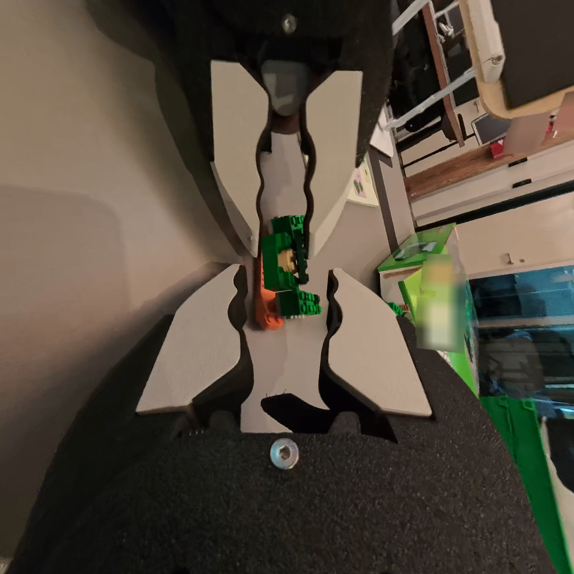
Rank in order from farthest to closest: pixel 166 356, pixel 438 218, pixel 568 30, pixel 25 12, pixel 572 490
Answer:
pixel 438 218
pixel 572 490
pixel 568 30
pixel 25 12
pixel 166 356

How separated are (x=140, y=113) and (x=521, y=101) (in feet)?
1.45

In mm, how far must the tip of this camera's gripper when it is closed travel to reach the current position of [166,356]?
84

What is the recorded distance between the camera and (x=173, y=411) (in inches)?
2.39

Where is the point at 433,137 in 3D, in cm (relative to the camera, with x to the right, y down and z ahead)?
(195.6, -198.8, 320.6)

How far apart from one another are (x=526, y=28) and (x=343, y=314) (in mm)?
472

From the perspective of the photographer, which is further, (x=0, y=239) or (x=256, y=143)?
(x=256, y=143)

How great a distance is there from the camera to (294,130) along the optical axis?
0.16 m

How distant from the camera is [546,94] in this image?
0.980 feet

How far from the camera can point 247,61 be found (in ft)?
0.37

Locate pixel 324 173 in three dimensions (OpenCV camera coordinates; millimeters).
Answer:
(20, -59, 125)

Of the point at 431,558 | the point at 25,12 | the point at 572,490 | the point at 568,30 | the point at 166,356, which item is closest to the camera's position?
the point at 431,558

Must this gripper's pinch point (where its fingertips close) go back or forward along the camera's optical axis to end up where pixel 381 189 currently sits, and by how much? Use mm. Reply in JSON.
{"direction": "forward", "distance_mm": 268}

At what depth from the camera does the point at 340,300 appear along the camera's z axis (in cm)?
10.0

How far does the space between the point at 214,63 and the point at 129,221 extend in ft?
0.27

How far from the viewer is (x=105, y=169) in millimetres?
113

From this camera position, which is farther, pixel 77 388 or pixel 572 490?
pixel 572 490

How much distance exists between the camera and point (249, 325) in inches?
6.25

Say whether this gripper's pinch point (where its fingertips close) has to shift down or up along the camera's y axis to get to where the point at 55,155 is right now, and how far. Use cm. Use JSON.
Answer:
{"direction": "up", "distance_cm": 4.5}

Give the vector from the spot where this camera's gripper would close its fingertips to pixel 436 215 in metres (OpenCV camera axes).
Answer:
(2.057, -0.971, 3.181)

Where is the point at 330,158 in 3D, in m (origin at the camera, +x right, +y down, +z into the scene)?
(0.022, -0.065, 0.123)

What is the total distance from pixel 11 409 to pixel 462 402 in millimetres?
139

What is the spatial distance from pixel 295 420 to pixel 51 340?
0.15m

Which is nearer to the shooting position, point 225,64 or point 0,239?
point 0,239

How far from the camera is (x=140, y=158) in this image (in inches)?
4.93

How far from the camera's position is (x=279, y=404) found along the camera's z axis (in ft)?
0.54

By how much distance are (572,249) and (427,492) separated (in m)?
3.95
